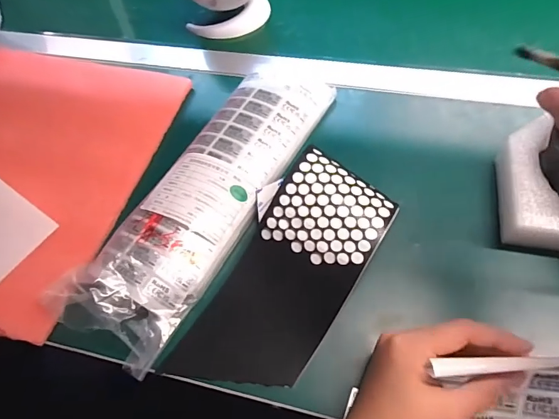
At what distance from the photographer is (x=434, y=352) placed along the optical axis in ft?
0.86

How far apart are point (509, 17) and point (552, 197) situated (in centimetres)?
51.3

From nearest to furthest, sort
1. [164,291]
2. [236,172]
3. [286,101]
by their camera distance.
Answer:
[164,291] < [236,172] < [286,101]

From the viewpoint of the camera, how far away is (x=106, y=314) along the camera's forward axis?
34.0 centimetres

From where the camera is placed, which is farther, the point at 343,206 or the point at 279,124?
the point at 279,124

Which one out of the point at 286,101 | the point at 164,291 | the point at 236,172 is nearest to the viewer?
the point at 164,291

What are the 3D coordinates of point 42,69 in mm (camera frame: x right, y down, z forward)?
(-303, -179, 530)

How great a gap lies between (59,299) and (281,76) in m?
0.32

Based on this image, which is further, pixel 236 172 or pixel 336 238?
pixel 236 172

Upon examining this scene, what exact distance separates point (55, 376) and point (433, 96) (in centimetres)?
76.8

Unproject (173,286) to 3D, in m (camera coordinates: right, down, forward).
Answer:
(-0.091, 0.066, 0.354)

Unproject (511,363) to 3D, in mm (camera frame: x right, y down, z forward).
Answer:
(147, 98, 262)

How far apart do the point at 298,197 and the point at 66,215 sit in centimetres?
23.5

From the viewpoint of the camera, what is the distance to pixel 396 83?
47.5 cm

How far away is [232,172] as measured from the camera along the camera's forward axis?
397mm

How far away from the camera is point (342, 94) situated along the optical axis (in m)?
0.47

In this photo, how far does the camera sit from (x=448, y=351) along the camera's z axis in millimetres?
263

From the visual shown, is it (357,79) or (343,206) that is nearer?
(343,206)

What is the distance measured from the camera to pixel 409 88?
472 millimetres

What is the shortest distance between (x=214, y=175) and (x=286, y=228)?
0.09m

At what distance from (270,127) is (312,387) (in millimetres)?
250

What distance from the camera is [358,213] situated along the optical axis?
0.35 meters

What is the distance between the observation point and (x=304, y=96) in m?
0.45
